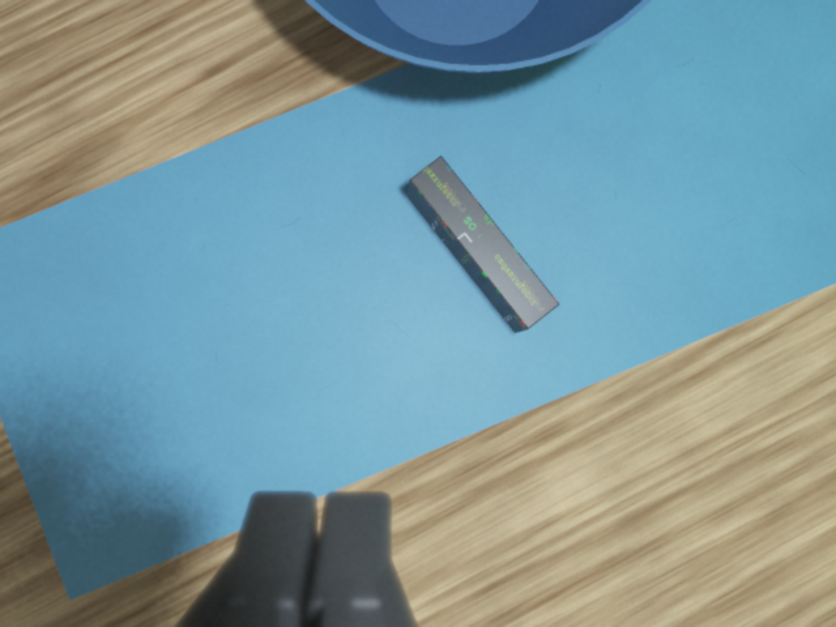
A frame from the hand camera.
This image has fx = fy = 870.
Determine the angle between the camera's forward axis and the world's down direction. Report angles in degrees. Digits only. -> 4
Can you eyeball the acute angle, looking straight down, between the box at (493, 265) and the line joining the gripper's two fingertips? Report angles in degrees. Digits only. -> 52
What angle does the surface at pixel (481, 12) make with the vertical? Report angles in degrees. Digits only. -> 90
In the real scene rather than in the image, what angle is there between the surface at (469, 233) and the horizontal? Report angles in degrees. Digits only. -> 0
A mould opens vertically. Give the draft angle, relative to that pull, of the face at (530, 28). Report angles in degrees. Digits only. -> 29
